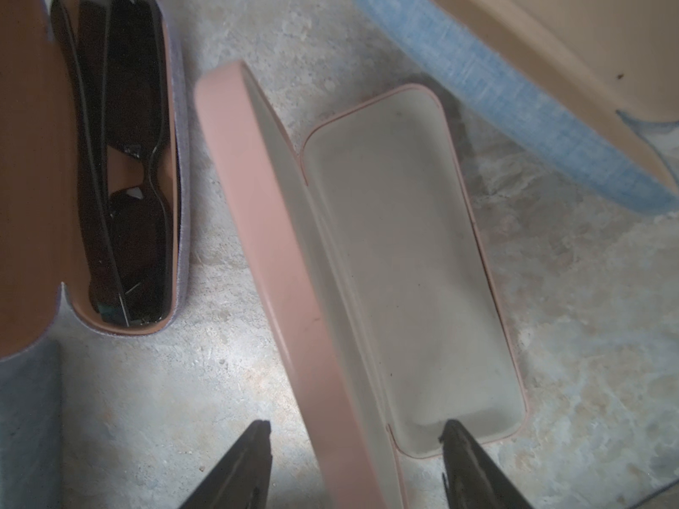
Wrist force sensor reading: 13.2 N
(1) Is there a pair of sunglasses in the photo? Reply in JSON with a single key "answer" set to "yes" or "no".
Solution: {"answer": "yes"}
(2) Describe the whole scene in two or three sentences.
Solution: Several hinged cases that look like glasses cases lie open on a mottled grey, stone-like surface. The pink one in the middle has a pale, empty interior, while the one on the left holds dark sunglasses and a light blue one is partly in view at the upper right. Two dark gripper fingers show at the bottom edge.
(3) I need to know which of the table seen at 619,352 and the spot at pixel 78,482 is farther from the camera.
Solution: The spot at pixel 78,482
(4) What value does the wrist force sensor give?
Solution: The wrist force sensor reads 13.2 N.
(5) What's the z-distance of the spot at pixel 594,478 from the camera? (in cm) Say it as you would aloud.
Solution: Fourteen centimetres
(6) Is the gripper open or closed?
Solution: The gripper is open.
